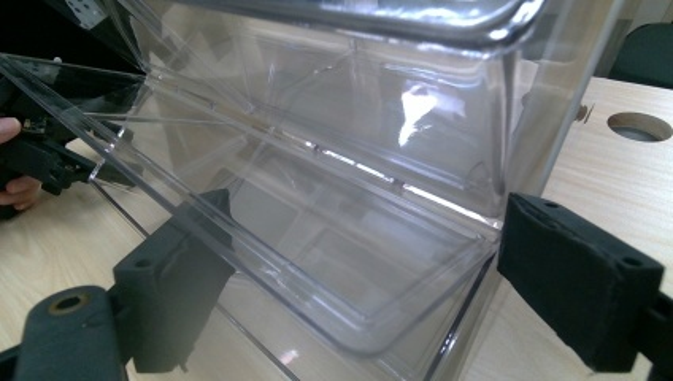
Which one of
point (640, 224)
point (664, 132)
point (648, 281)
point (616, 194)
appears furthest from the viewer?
point (664, 132)

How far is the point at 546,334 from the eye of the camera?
210 mm

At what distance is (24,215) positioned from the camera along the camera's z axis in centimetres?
35.8

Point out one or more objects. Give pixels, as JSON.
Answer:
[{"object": "box", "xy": [334, 238]}]

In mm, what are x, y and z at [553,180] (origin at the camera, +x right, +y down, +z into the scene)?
(190, -10, 299)

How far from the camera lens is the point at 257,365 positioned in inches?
8.63

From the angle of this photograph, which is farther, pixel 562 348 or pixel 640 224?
pixel 640 224

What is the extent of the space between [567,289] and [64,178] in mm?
375

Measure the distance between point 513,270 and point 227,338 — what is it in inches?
7.99

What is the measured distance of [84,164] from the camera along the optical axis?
1.041ft

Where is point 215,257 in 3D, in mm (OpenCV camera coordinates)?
(-30, 17, 85)

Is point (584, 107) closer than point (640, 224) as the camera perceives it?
No

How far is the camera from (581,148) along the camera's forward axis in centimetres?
32.3

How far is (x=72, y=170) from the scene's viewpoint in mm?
310

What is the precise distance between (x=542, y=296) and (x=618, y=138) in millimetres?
337

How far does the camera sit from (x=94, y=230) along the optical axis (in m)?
0.328

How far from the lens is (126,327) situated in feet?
0.215

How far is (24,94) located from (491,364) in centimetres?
42.1
